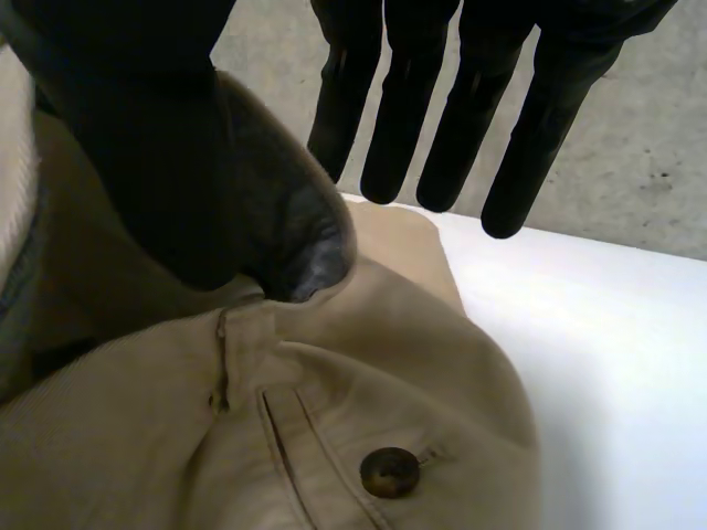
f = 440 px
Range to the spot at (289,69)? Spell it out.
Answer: sixty-four centimetres
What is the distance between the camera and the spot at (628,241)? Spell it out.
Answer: forty-six centimetres
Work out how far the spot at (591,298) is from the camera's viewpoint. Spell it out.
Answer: thirty-six centimetres
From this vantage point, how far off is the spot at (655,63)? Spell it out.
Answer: forty-one centimetres
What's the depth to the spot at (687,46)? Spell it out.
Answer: forty centimetres
